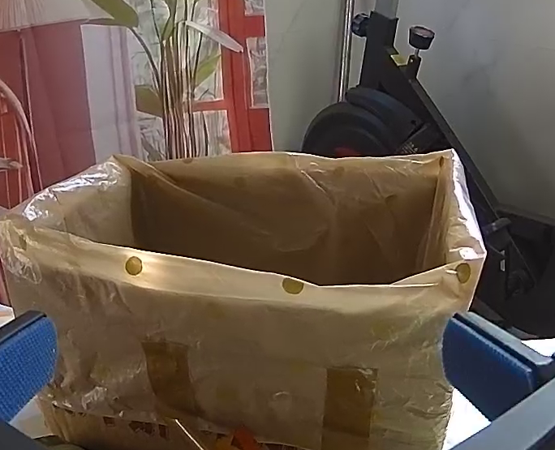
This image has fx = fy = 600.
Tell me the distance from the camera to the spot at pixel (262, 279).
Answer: Maybe 31 cm.
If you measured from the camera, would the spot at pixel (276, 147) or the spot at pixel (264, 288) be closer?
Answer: Looks like the spot at pixel (264, 288).
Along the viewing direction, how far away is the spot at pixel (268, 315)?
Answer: Depth: 32 cm.
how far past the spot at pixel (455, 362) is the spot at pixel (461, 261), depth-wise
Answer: The spot at pixel (461, 261) is farther by 18 cm.
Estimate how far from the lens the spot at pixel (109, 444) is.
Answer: 42 cm or so.
